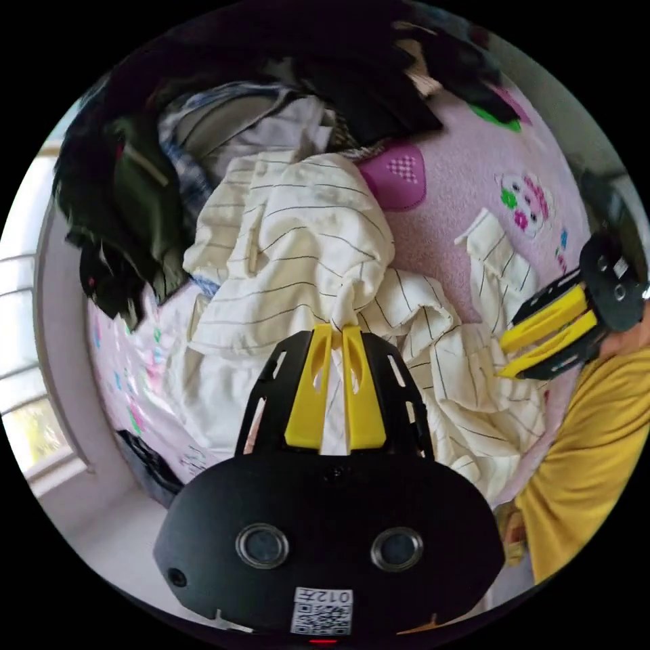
point x=474, y=285 depth value (centimetres): 14.7
more distant: point x=478, y=271 or point x=287, y=487: point x=478, y=271
distance camera to point x=482, y=235 (centimetres): 13.8
